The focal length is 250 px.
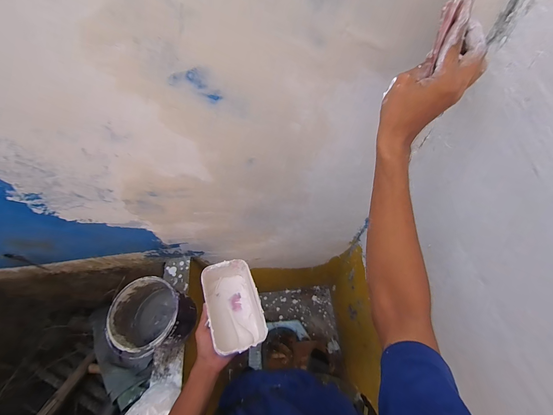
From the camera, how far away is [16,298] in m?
1.043

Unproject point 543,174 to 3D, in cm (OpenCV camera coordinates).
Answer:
(30.9, -3.8, 28.9)

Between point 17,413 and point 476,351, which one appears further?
point 17,413

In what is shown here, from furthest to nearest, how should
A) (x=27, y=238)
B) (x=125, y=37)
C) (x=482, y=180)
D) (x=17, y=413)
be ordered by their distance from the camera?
(x=17, y=413) > (x=27, y=238) > (x=482, y=180) > (x=125, y=37)

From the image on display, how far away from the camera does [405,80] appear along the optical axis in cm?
28.4

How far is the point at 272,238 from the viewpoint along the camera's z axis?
2.859 ft

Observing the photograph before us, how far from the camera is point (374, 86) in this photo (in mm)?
371

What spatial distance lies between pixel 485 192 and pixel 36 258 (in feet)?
4.053

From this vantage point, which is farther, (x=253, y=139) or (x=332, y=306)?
(x=332, y=306)

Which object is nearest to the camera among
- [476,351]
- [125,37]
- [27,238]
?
[125,37]

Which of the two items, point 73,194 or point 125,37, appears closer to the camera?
point 125,37

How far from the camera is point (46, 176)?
498mm

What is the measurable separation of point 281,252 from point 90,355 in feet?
3.497

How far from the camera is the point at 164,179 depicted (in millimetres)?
543

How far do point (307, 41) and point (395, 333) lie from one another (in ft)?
1.267

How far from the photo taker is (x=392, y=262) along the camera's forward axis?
325 millimetres

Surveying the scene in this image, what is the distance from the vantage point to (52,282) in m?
1.121

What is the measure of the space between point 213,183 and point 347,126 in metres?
0.302

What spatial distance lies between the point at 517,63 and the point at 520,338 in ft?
1.155

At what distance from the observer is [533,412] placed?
0.330 meters

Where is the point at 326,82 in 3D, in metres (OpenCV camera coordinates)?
(0.074, -0.185, 0.370)

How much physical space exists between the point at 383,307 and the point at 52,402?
1344 millimetres

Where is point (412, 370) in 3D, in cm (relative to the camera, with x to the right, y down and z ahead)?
(13.7, 16.5, 25.2)
